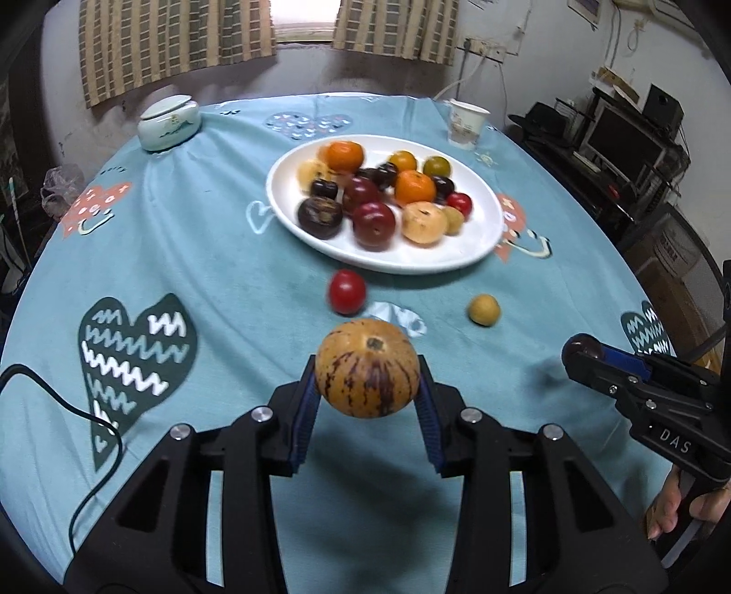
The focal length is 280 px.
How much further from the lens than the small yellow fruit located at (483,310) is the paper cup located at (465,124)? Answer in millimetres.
199 mm.

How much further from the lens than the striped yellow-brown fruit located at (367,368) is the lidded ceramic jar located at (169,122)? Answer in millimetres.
255 mm.

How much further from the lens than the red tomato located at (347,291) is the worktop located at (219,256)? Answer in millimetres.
33 mm.

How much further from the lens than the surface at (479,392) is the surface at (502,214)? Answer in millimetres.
86 mm.

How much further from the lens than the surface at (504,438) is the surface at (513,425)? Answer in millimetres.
107 mm.

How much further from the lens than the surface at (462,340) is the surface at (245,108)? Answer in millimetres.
263 mm.

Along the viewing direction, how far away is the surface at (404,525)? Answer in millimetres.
124 mm.

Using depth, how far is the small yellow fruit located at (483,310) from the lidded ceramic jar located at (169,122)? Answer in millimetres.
567 mm.

